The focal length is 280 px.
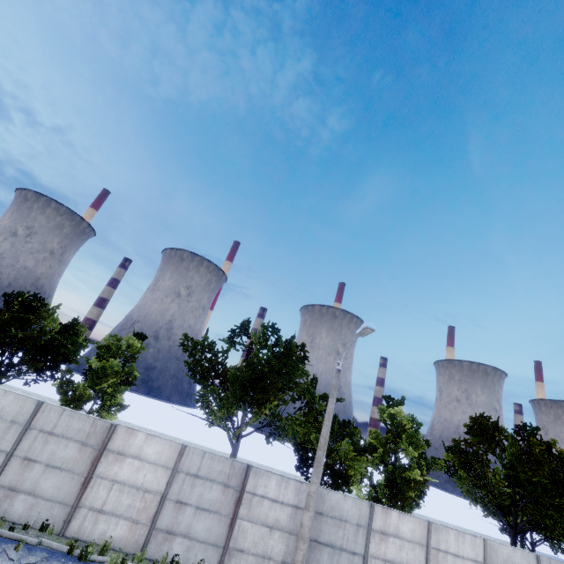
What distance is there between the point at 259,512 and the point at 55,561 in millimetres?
6730

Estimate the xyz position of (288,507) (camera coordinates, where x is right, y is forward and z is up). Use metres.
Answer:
(0.28, 11.79, -9.41)

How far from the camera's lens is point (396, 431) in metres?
17.0

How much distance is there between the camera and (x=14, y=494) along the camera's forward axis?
33.0ft

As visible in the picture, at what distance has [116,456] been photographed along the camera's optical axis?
437 inches

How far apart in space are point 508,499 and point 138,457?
24405mm

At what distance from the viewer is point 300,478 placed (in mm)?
34188

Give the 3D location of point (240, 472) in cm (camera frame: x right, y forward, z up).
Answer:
(-176, 1186, -802)

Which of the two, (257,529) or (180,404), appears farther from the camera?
(180,404)

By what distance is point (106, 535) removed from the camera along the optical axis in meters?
10.2

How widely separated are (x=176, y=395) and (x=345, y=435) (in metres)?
71.2

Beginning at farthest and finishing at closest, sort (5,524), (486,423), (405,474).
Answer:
(486,423) → (405,474) → (5,524)

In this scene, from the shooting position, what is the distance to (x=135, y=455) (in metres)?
11.3

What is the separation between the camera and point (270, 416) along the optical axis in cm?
1529

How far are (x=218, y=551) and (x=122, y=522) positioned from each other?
12.5 feet

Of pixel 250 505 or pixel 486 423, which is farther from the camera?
pixel 486 423

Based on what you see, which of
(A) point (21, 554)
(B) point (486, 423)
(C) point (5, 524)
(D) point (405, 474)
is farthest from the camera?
(B) point (486, 423)

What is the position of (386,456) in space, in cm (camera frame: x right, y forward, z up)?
(577, 1558, -966)

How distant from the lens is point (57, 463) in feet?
34.7

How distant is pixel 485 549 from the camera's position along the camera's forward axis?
42.3 feet

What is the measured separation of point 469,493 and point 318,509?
12837 mm

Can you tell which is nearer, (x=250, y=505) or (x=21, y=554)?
(x=21, y=554)

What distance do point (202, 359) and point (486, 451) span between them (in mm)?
19490
